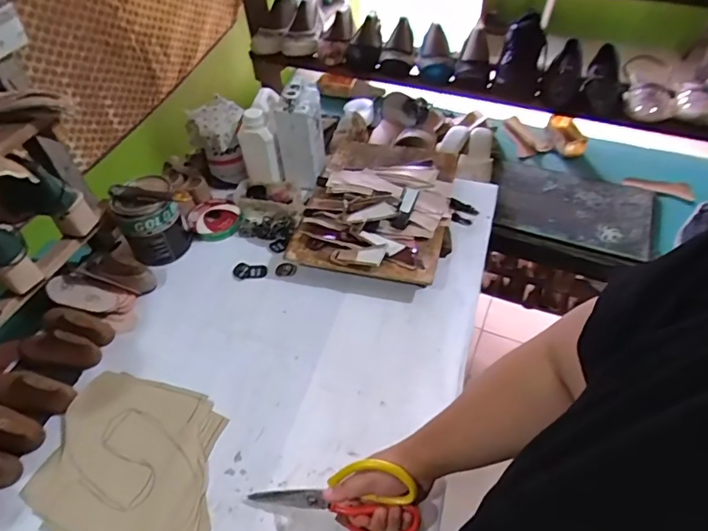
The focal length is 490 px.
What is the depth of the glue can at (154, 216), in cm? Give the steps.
Edge pixels: (133, 180), (170, 263)
Actual size ≈ 16.4 cm
Size in pixels = √((170 - 133)² + (263 - 180)²) = 91 px
Distance = focal length × actual size / size in pixels = 490 × 16.4 / 91 = 88.3 cm
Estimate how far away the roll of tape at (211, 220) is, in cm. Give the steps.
Edge pixels: (187, 219), (240, 219)
Actual size ≈ 10.2 cm
Size in pixels = 240 - 187 = 53 px
Distance = focal length × actual size / size in pixels = 490 × 10.2 / 53 = 94.3 cm
